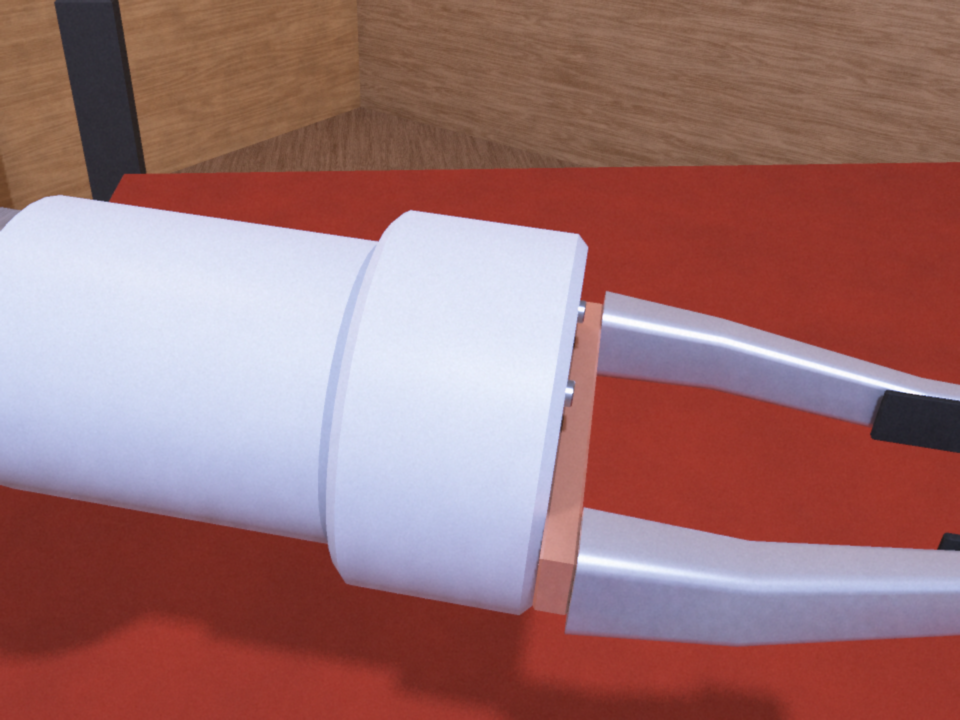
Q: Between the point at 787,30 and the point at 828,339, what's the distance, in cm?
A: 189.3
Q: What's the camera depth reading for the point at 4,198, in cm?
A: 227.0
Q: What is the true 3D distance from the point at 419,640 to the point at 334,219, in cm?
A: 43.7
